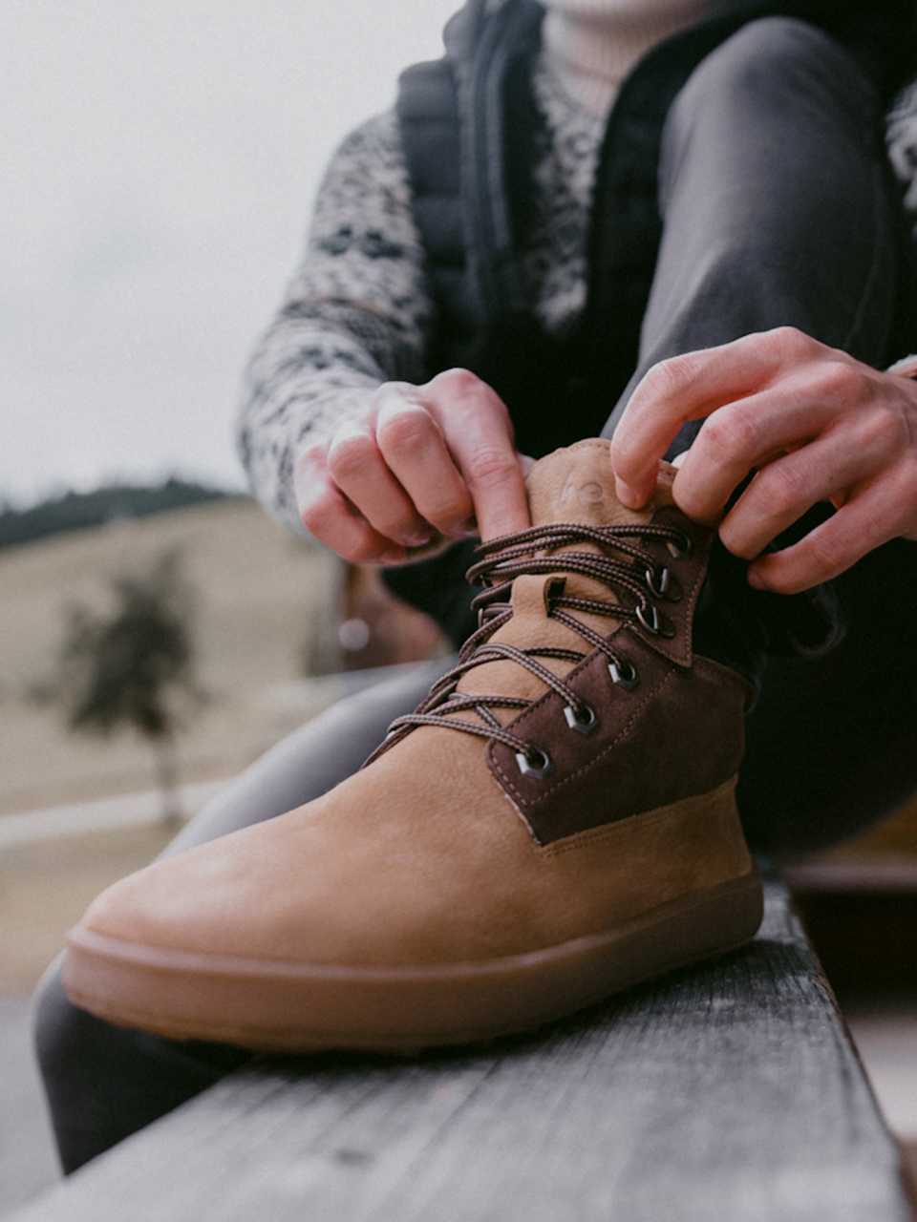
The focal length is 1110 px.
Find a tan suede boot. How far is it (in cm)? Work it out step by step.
Location: (475, 823)
Edges: (181, 1038), (694, 657)
Apparent span = √((694 − 181)² + (1038 − 657)²) = 639 px
True span ≈ 25.2 cm
Distance = focal length × true span / apparent span = 1110 × 25.2 / 639 = 43.8 cm
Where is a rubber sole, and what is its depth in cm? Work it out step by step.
Location: (396, 990)
Edges: (78, 1004), (754, 932)
Apparent span = √((754 − 78)² + (1004 − 932)²) = 680 px
True span ≈ 24.1 cm
Distance = focal length × true span / apparent span = 1110 × 24.1 / 680 = 39.3 cm
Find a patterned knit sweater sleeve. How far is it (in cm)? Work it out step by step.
Location: (337, 314)
Edges: (271, 509), (393, 113)
Apparent span = √((393 − 271)² + (509 − 113)²) = 414 px
True span ≈ 30.8 cm
Distance = focal length × true span / apparent span = 1110 × 30.8 / 414 = 82.6 cm
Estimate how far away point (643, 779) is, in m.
0.462
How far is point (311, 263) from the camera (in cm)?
84.7
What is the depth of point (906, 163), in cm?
62.2
